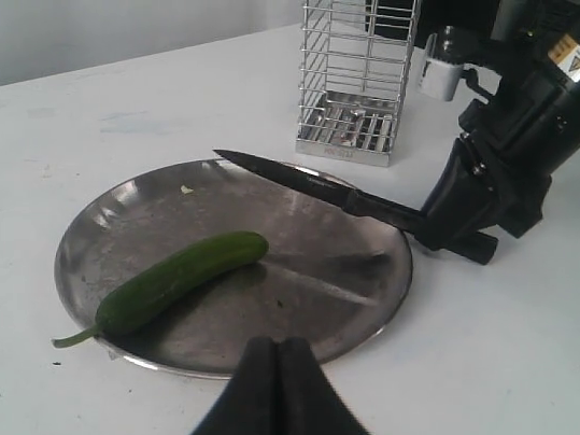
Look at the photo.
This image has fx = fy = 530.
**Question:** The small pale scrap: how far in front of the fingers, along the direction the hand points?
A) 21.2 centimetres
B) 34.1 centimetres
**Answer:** B

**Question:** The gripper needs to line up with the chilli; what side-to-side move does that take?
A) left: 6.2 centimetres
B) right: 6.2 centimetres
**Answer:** A

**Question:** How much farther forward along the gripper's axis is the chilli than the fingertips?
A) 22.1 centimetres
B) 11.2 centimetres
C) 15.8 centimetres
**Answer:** A

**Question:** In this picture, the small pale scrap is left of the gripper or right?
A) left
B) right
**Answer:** A

